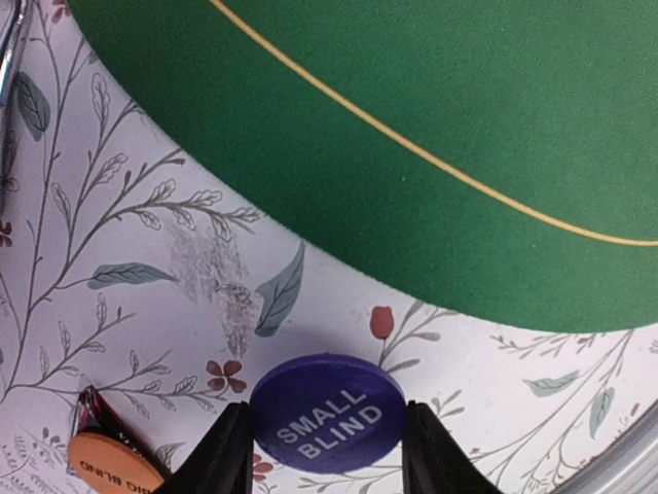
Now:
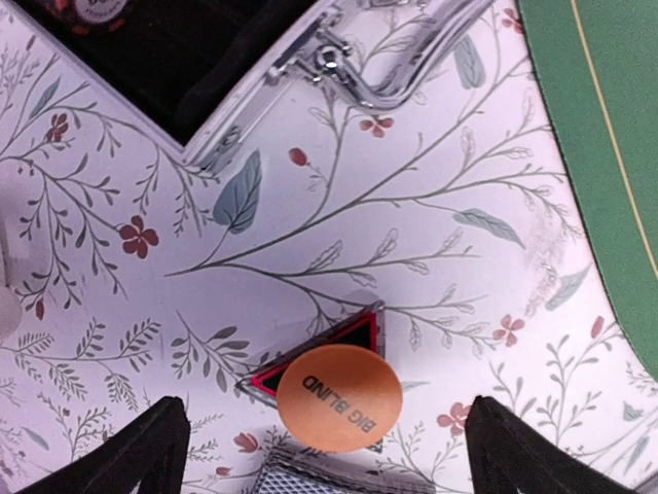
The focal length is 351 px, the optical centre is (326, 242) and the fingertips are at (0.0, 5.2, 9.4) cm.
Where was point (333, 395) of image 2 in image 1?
[105, 473]
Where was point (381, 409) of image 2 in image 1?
[145, 478]
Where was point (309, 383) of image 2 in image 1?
[85, 466]
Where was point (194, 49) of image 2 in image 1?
out of view
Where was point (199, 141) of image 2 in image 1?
out of view
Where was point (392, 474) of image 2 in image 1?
out of view
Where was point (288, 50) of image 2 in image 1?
out of view
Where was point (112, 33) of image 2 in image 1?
out of view
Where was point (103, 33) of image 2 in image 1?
out of view
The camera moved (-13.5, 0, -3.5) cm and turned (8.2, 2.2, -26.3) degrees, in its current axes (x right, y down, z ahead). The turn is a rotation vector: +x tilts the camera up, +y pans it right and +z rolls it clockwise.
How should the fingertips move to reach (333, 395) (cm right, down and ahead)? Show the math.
In image 1: (105, 473)
Lens distortion: too large to triangulate
Estimated depth ~ 12.3 cm
Right of the camera ~ 0.3 cm
Down from the camera ~ 5.7 cm
Offset = (right, down, depth) - fingertips = (0.3, 5.7, 12.3) - (0.0, 5.2, 9.4) = (0.3, 0.5, 2.9) cm
Is that point where the fingertips would close? no
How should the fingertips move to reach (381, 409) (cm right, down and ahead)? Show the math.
In image 1: (145, 478)
Lens distortion: too large to triangulate
Estimated depth ~ 12.4 cm
Right of the camera ~ 2.2 cm
Down from the camera ~ 6.4 cm
Offset = (right, down, depth) - fingertips = (2.2, 6.4, 12.4) - (0.0, 5.2, 9.4) = (2.2, 1.2, 3.0) cm
Is that point where the fingertips would close? no
